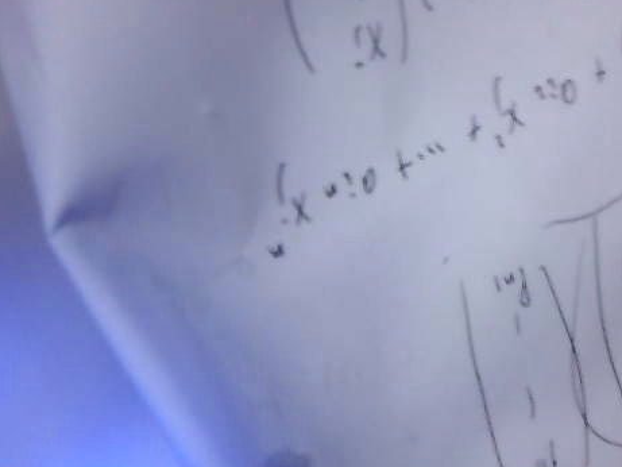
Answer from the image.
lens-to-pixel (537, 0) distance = 11.6 centimetres
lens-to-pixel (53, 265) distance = 12.4 centimetres
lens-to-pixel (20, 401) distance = 12.9 centimetres
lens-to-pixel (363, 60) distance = 11.6 centimetres
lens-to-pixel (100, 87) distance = 11.4 centimetres
